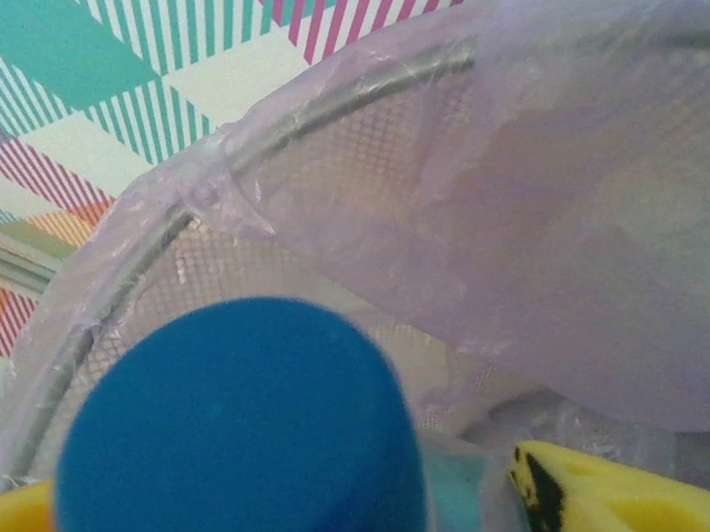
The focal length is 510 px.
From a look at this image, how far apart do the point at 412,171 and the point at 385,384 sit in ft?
0.306

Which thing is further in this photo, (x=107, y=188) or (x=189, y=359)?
(x=107, y=188)

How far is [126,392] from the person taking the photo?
6.2 cm

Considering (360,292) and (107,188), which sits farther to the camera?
(107,188)

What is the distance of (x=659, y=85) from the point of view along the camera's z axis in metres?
0.097

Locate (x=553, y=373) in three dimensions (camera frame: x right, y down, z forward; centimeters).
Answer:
(7.5, 4.1, 19.1)

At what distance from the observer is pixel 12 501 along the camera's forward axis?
6.7cm

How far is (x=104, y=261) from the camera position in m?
0.159

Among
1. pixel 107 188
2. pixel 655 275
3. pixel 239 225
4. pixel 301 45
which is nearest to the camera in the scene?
pixel 655 275

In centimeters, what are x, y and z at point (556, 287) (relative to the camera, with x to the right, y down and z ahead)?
(6.4, 0.7, 16.2)

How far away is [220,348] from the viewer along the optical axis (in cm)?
6.4

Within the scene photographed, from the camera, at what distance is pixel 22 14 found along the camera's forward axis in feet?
0.836

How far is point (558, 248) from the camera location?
5.83 inches

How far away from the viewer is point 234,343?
64mm

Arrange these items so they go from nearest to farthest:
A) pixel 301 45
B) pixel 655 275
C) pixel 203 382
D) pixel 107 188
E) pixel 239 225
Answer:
pixel 203 382 < pixel 655 275 < pixel 239 225 < pixel 301 45 < pixel 107 188

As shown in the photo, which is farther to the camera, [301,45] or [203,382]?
[301,45]

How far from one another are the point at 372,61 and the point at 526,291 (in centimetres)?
8.9

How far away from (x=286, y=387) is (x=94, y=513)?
0.080ft

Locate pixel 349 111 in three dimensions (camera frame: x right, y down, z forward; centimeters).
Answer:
(-0.2, -4.3, 14.0)

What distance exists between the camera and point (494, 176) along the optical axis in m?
0.135

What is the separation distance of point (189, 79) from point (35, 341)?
174mm

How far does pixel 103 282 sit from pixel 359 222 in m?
0.084

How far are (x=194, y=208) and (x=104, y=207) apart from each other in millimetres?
355
